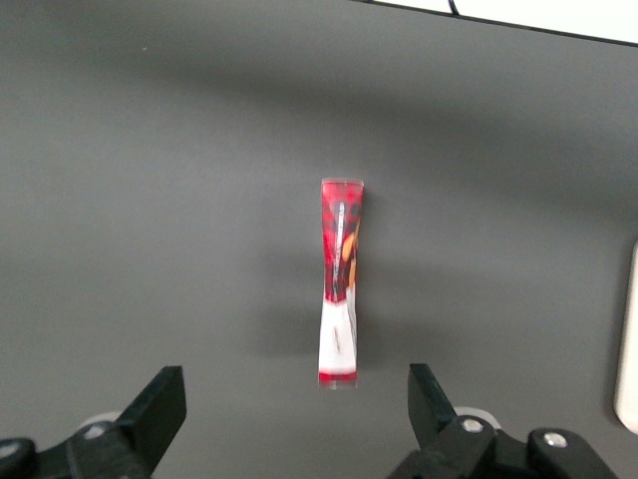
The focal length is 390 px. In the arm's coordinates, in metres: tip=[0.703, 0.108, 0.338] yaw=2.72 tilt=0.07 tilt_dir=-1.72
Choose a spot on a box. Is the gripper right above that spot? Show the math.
Box: pixel (339, 281)
Where the gripper would land: (315, 260)
Offset right in the image ≈ 0.027 m
Offset up in the image ≈ -0.006 m
Image right, in the arm's axes = (cos(yaw), sin(yaw)) = (cos(2.72), sin(2.72)) = (-0.912, 0.409)
Image up, in the arm's axes = (-sin(yaw), cos(yaw)) = (-0.409, -0.912)
Move = offset right × image right + offset up × image up = 0.027 × (-0.912, 0.409) + (-0.006) × (-0.409, -0.912) = (-0.022, 0.017) m
Goal = tip + move = (0.703, 0.108) + (-0.022, 0.017) = (0.681, 0.125) m
Length of the move = √((-0.022)² + 0.017²) = 0.028 m
Lined up (within 0.02 m)? 0.028 ≥ 0.02, so no
